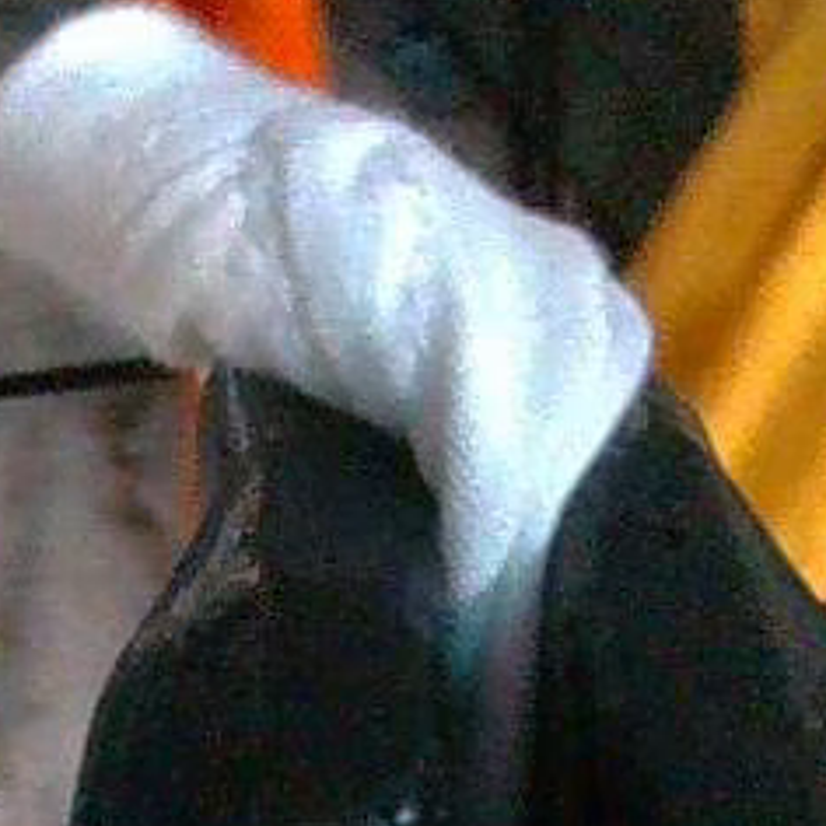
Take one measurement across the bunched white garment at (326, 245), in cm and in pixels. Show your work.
Actual size ≈ 1.6 cm
Opposite edges: (235, 367), (414, 129)
Apparent size = √((414 − 235)² + (367 − 129)²) = 298 px
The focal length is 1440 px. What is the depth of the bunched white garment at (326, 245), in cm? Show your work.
Distance from the camera = focal length × actual size / apparent size = 1440 × 1.6 / 298 = 7.7 cm
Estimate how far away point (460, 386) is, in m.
0.067
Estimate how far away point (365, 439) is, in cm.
7.0
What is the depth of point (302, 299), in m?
0.072
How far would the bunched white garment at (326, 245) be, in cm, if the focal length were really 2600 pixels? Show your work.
Distance from the camera = focal length × actual size / apparent size = 2600 × 1.6 / 298 = 14.0 cm
